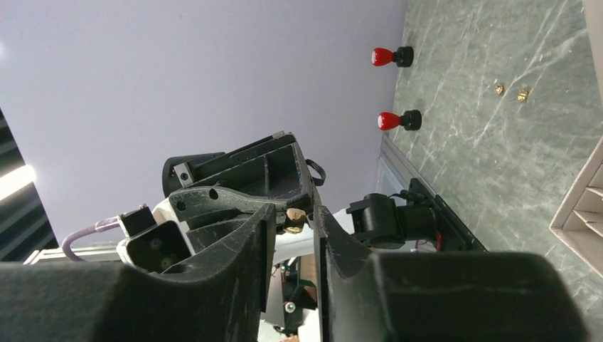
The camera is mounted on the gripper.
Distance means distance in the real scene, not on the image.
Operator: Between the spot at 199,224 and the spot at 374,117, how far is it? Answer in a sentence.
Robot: The Euclidean distance from the spot at 374,117 to the spot at 199,224 measures 61.0 cm.
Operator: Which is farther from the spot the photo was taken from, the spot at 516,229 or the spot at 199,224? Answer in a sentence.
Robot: Of the spot at 516,229 and the spot at 199,224, the camera is farther from the spot at 516,229.
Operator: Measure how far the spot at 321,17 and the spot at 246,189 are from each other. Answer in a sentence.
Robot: The spot at 246,189 lies at a distance from the spot at 321,17 of about 53.5 cm.
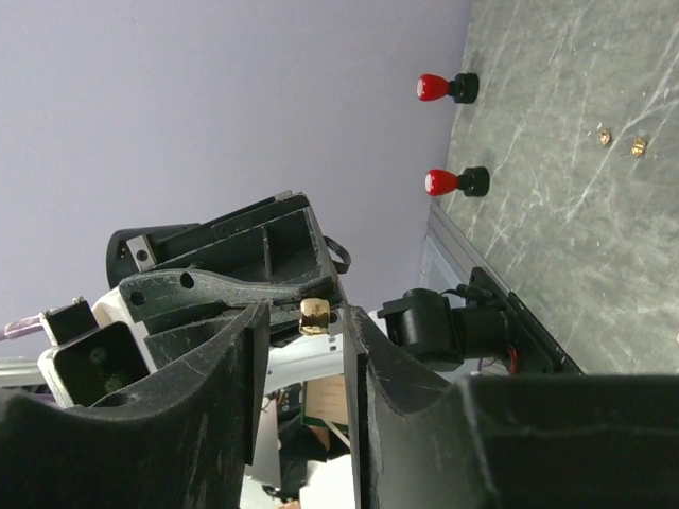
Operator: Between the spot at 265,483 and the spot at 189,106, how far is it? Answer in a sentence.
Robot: The Euclidean distance from the spot at 189,106 to the spot at 265,483 measures 83.9 cm.
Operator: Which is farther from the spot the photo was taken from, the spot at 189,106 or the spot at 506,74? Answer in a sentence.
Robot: Of the spot at 189,106 and the spot at 506,74, the camera is farther from the spot at 189,106.
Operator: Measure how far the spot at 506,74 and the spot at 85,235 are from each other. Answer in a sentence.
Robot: The spot at 85,235 lies at a distance from the spot at 506,74 of about 66.1 cm.
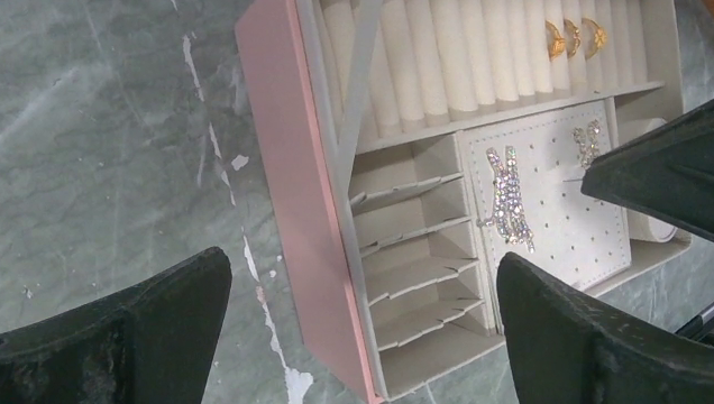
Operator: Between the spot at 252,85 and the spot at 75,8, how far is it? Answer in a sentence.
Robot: The Euclidean distance from the spot at 75,8 to the spot at 252,85 measures 7.8 cm.
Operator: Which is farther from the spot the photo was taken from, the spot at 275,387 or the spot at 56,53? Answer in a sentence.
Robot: Of the spot at 275,387 and the spot at 56,53, the camera is farther from the spot at 275,387.
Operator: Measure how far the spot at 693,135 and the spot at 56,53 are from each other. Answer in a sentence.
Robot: The spot at 56,53 lies at a distance from the spot at 693,135 of about 26.2 cm.
